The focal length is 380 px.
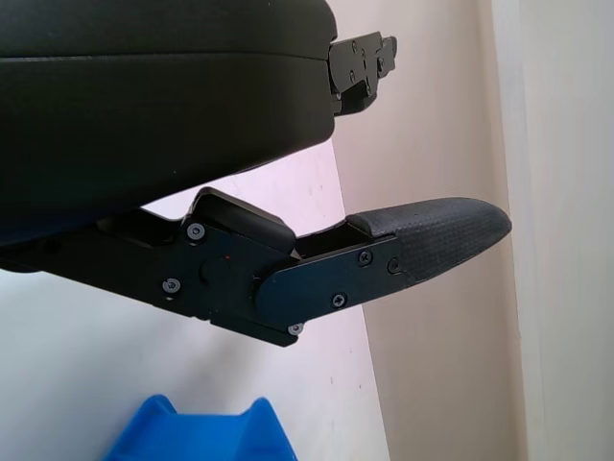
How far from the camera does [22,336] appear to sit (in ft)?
0.499

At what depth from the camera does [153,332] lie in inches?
8.56

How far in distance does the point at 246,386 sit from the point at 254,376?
0.052 ft

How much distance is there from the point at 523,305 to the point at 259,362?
0.477 meters

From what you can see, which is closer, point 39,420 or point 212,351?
point 39,420

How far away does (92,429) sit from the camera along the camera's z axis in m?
0.176

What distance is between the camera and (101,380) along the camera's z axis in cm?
18.3

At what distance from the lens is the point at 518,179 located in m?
0.547

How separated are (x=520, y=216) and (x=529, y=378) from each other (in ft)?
0.958

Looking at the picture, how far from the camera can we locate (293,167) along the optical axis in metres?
0.445

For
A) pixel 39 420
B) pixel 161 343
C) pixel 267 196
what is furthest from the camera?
pixel 267 196

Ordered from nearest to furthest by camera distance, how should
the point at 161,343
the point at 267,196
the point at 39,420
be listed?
the point at 39,420
the point at 161,343
the point at 267,196

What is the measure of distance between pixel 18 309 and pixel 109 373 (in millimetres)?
57

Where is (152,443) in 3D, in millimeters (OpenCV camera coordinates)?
(-75, 105, 181)

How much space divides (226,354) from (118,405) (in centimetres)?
10.4

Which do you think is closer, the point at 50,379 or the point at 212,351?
the point at 50,379

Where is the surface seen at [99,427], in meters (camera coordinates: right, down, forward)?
(-0.099, 0.096, 0.179)

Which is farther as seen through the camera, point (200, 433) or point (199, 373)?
point (199, 373)

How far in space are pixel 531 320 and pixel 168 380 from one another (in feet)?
1.949

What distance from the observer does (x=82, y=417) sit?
0.564 ft

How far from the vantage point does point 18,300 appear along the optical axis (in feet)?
0.497

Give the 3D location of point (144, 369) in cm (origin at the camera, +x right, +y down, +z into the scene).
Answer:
(-9.0, 7.9, 20.9)

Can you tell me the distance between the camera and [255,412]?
188mm
